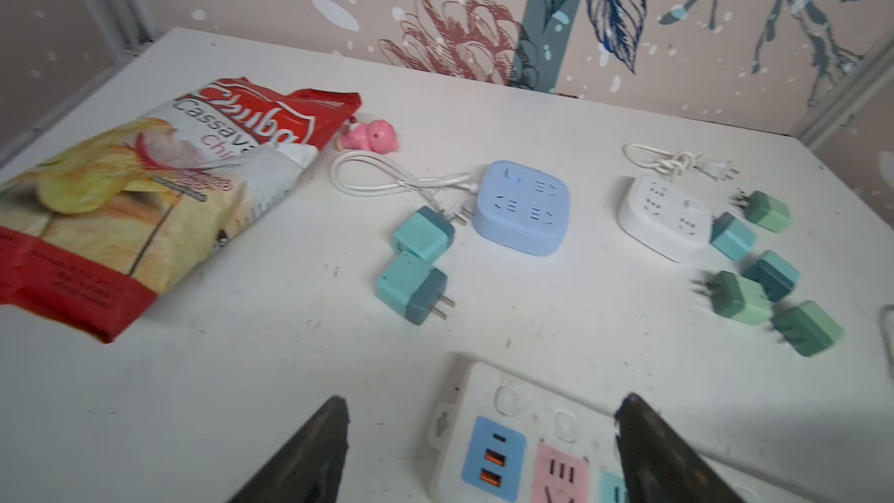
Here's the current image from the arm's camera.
If the gripper stays where it is, which is farther from its fingertips, the power strip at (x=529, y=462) or the pink toy? The pink toy.
Given the fingertips' 130 mm straight-line range, does the plug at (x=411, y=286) lie in range? No.
